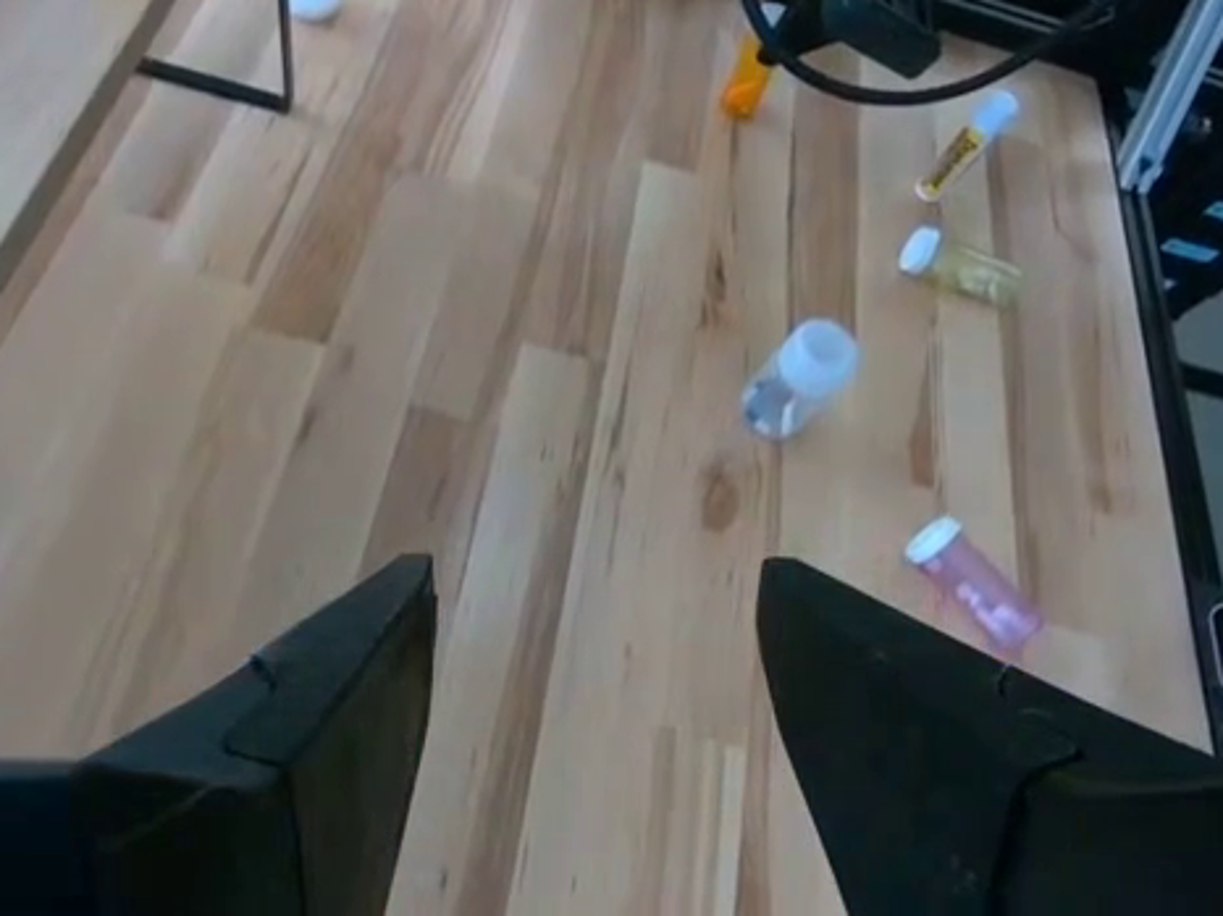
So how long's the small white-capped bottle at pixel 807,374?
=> 65 mm
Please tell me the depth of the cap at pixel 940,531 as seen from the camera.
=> 399 mm
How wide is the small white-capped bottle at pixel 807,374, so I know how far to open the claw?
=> 32 mm
